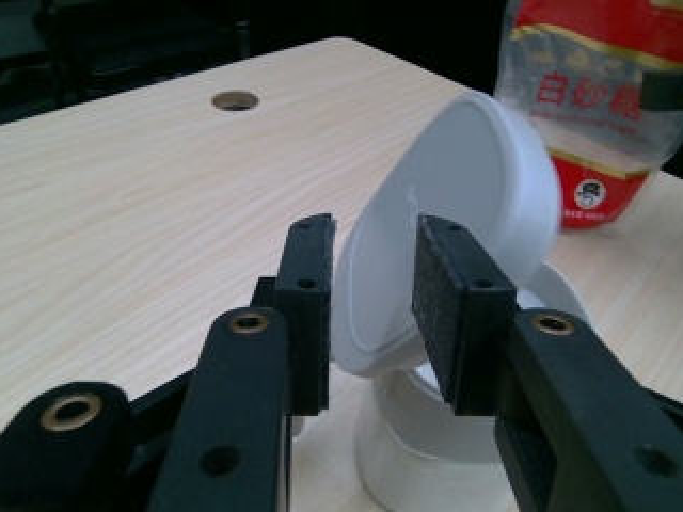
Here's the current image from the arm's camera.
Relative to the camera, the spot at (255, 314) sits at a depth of eight centimetres.
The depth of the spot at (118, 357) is twenty-six centimetres.
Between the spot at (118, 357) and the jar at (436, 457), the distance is eighteen centimetres.
